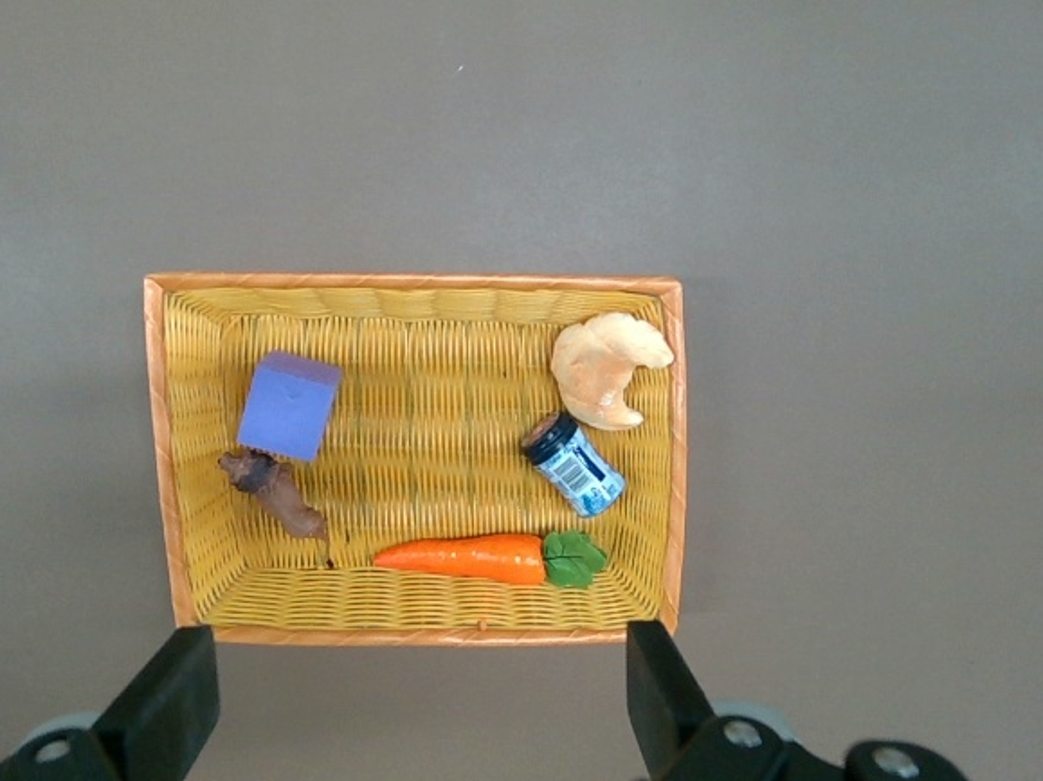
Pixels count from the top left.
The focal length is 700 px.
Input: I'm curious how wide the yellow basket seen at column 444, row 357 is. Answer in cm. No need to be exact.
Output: approximately 39 centimetres
